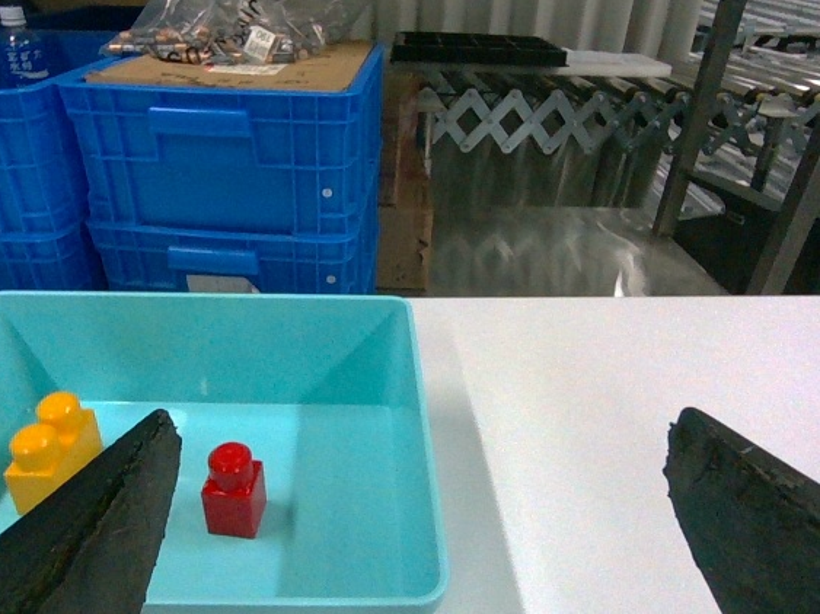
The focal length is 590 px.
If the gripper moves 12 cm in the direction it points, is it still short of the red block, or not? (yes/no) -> Yes.
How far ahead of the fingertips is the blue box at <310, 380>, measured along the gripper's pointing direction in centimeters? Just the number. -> 28.5
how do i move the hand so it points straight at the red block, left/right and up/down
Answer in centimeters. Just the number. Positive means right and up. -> -8.8, -21.5
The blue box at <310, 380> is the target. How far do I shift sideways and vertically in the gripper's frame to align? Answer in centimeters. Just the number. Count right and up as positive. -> -5.5, -23.3
